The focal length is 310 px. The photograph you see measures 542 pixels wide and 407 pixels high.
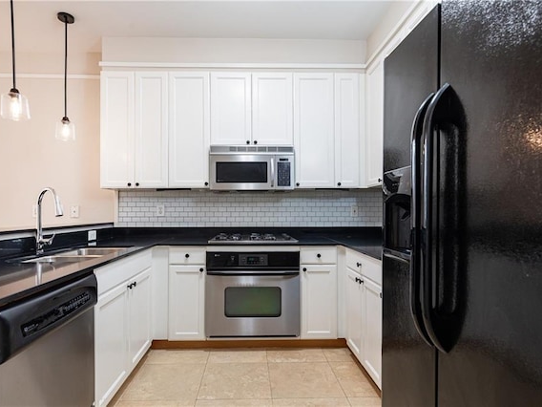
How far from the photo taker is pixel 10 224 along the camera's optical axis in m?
2.94

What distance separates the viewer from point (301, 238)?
113 inches

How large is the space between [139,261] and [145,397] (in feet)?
2.85

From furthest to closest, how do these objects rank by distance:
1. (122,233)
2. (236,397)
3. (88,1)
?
1. (122,233)
2. (88,1)
3. (236,397)

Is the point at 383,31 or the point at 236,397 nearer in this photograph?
the point at 236,397

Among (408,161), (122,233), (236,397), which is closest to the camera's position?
(408,161)

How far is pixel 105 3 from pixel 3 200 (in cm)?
211

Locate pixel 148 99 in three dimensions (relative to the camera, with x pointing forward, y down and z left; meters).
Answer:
(2.74, -0.94, 1.12)

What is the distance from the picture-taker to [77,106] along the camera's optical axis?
3.00 meters

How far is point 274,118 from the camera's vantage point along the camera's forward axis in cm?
282

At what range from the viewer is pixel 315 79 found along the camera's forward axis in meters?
2.85

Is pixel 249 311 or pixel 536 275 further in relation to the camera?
pixel 249 311

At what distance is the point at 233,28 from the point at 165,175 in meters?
1.44

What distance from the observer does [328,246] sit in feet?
8.46

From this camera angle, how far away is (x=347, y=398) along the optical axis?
6.24 feet

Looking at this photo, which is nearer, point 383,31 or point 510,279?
point 510,279

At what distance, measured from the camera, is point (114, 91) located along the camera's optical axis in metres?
2.72

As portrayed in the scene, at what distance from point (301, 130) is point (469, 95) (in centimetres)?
222

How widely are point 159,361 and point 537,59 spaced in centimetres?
263

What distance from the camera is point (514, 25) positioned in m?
0.56

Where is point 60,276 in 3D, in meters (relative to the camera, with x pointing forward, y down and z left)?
(1.22, 0.30, 0.86)

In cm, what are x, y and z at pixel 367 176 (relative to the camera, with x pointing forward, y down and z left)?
(286, -25, -89)

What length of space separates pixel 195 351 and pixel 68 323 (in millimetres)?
1437
